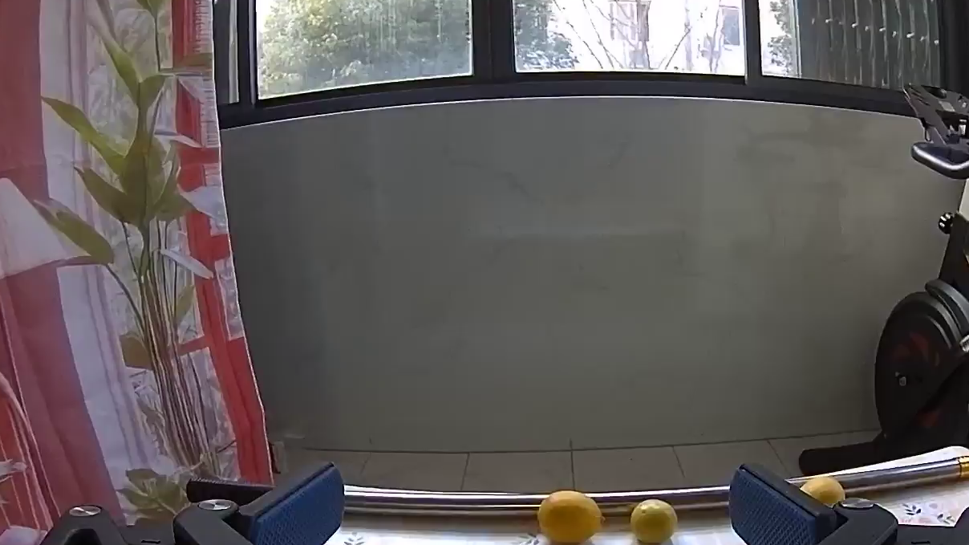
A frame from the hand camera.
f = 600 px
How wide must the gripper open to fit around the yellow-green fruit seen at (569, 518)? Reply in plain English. Measured across, the yellow-green fruit seen at (569, 518) comes to 63 mm.
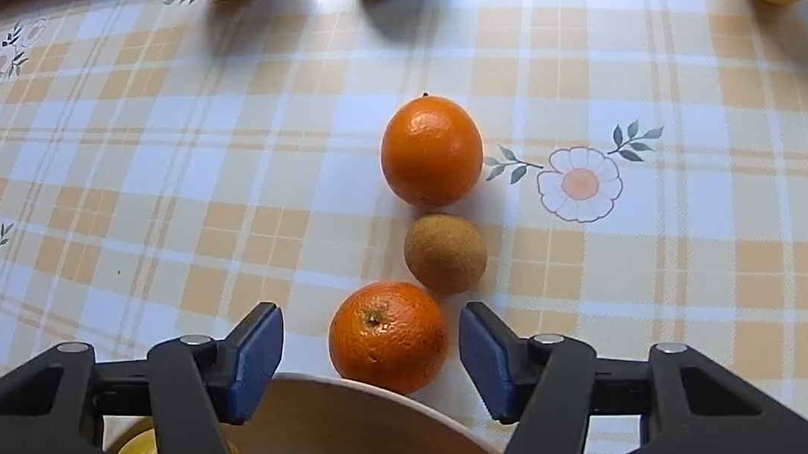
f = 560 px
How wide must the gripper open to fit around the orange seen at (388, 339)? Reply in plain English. Measured across, the orange seen at (388, 339) comes to 36 mm.
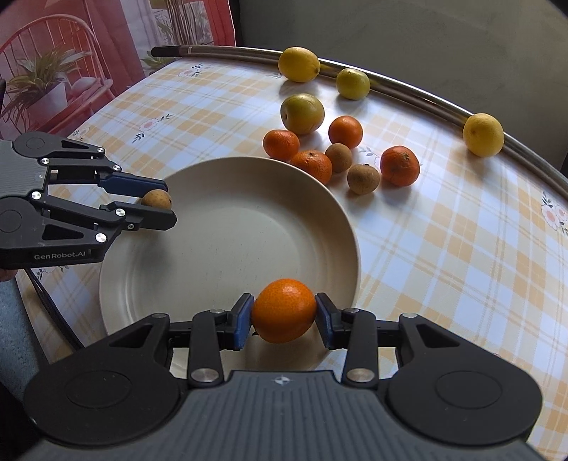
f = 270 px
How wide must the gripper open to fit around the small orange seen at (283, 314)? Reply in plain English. Measured across, the small orange seen at (283, 314) comes to 34 mm.
